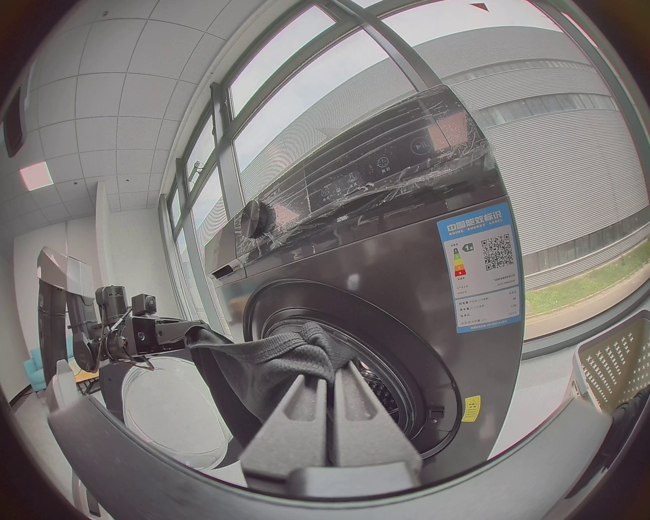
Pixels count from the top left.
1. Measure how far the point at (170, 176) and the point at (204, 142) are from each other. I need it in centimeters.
155.6
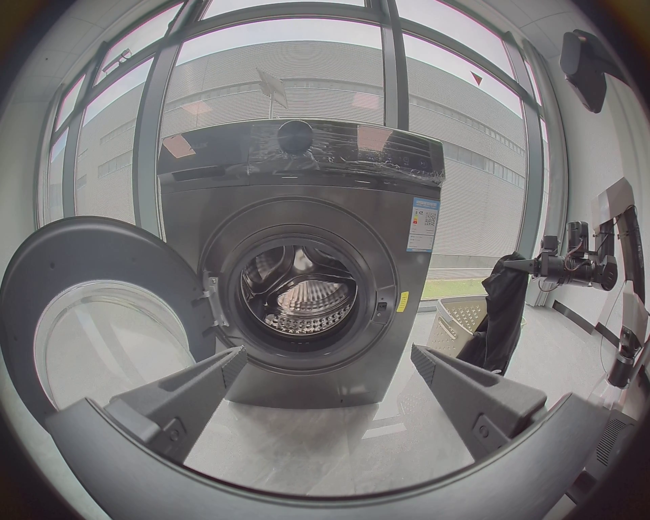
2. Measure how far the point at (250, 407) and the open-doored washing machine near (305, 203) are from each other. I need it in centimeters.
71.9
